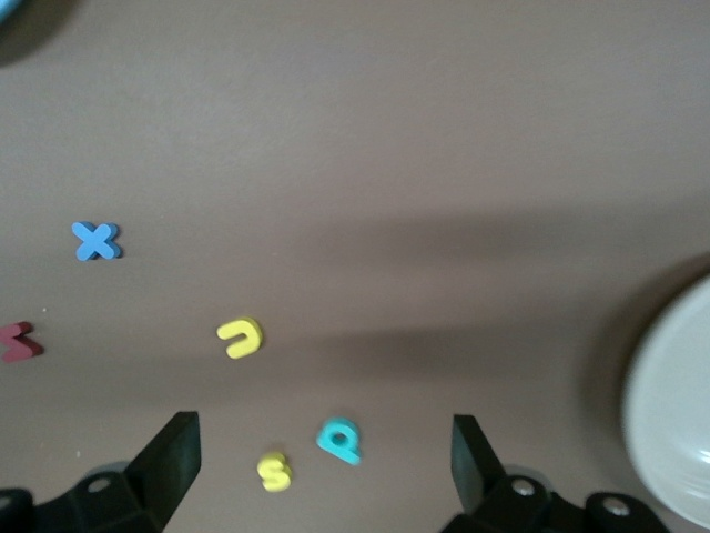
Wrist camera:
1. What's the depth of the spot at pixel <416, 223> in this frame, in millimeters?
Approximately 267 mm.
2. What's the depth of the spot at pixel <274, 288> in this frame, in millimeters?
Approximately 278 mm.
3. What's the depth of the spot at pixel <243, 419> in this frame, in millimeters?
Approximately 300 mm.
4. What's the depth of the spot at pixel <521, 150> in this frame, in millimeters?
Approximately 256 mm.
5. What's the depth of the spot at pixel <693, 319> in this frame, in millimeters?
Approximately 268 mm.
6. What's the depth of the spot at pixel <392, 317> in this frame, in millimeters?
Approximately 281 mm.
